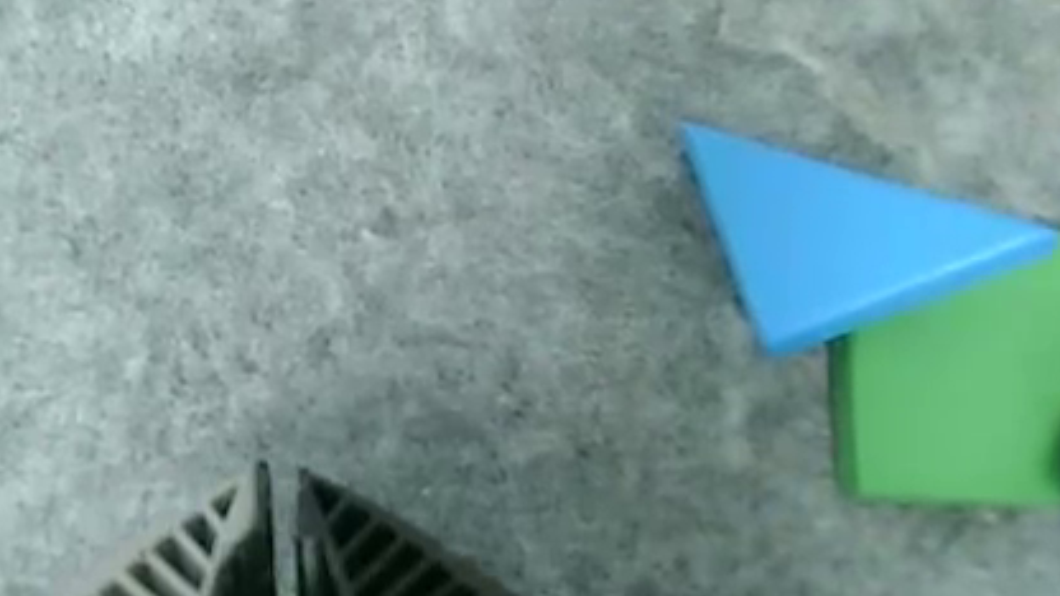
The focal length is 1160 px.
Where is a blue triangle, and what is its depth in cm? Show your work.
Position in the image: (847, 238)
Opposite edges: (825, 339), (872, 177)
Span in pixels = √((872 − 825)² + (339 − 177)²) = 169 px
Physical span ≈ 2.0 cm
Distance = focal length × physical span ÷ span in pixels = 1160 × 2.0 ÷ 169 = 13.7 cm
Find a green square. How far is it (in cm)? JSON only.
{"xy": [982, 378], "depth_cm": 13.8}
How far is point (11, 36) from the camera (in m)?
0.155
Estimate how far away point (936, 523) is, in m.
0.141
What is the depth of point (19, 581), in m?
0.140
